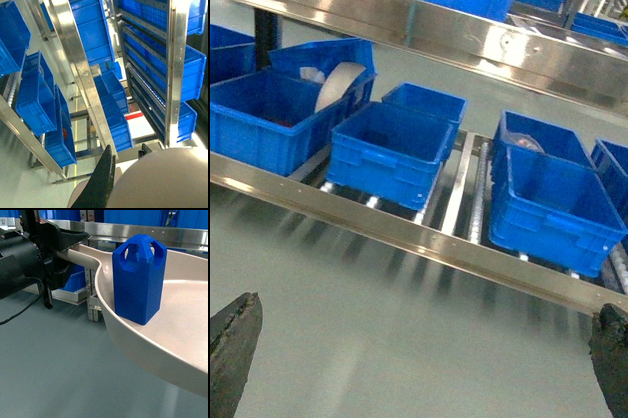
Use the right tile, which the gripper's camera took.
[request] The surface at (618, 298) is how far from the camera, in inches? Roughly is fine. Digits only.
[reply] 43
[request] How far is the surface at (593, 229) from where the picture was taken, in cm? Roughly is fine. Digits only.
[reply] 106
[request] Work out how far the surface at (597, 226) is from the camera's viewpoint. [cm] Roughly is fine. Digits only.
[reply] 106
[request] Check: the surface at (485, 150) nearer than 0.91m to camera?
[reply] No.
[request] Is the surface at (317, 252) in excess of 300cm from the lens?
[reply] No.
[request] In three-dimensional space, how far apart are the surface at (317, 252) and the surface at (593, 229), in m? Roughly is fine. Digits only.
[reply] 0.92
